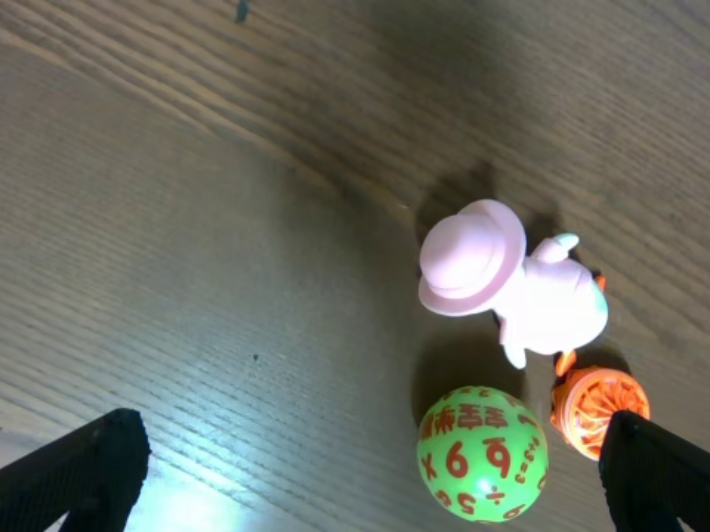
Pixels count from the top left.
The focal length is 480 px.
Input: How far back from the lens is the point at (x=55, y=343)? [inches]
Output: ~10.1 inches
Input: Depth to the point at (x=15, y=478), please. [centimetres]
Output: ~6.9 centimetres
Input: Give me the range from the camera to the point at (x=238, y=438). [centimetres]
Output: ~26.6 centimetres
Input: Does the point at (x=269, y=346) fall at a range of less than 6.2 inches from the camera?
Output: nope
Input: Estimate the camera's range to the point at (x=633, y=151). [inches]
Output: ~11.9 inches
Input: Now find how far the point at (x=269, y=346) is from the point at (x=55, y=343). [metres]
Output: ~0.113 metres
